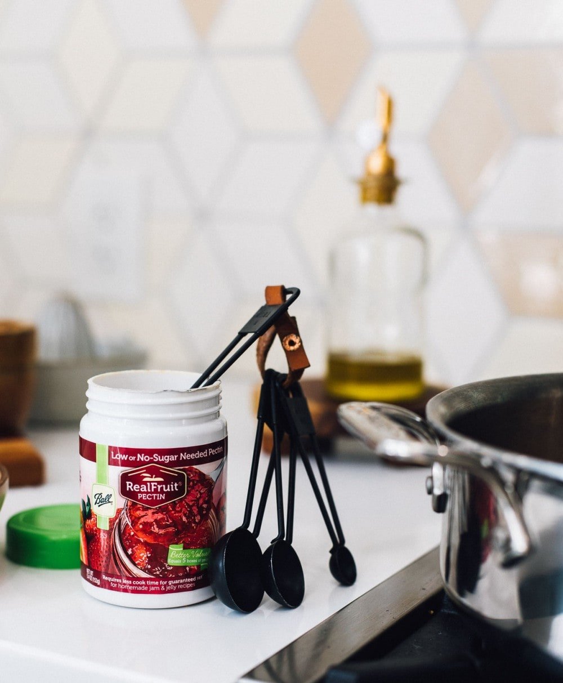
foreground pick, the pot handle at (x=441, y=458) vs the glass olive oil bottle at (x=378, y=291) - The pot handle
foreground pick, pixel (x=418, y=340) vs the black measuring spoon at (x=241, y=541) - The black measuring spoon at (x=241, y=541)
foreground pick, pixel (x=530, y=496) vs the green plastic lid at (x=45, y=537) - Pixel (x=530, y=496)
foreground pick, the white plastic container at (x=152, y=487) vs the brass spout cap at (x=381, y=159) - The white plastic container
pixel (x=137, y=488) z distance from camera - 68.8 centimeters
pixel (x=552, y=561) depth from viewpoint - 59.4 centimeters
